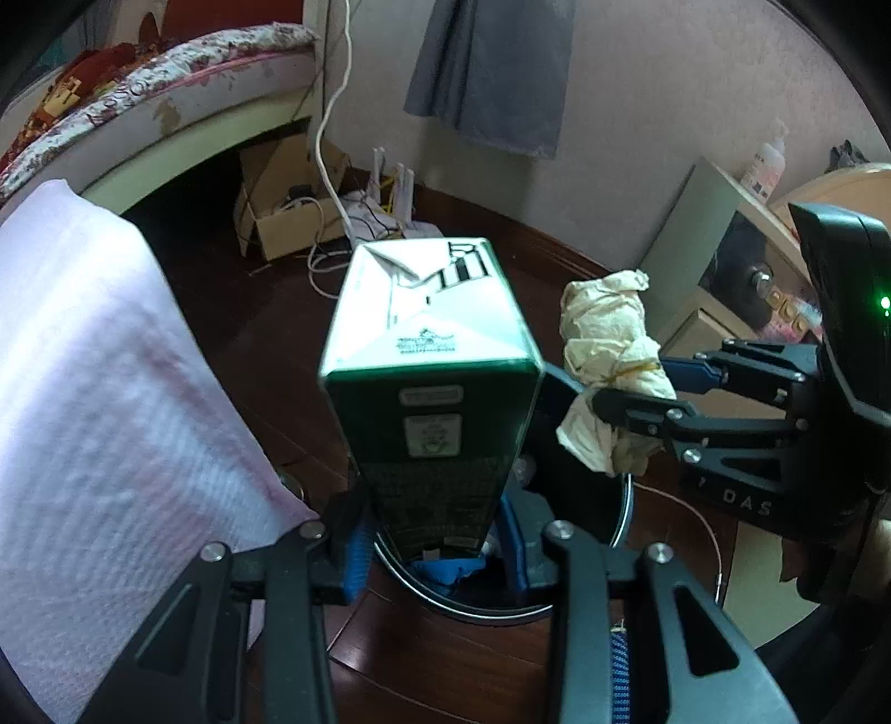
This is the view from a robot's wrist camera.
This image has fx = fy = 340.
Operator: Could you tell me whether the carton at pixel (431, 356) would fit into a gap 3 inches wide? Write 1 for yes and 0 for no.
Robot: 1
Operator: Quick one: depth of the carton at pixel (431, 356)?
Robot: ~57 millimeters
